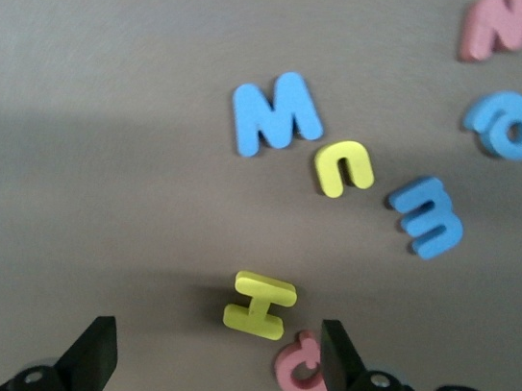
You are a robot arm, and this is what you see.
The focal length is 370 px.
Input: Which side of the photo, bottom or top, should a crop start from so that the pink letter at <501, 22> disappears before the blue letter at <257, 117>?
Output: Top.
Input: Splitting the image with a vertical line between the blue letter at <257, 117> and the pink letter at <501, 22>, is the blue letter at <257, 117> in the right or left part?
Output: Left.
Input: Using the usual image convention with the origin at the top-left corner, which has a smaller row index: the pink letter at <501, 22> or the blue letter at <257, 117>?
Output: The pink letter.
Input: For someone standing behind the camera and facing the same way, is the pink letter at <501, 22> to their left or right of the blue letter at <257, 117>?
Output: Right.
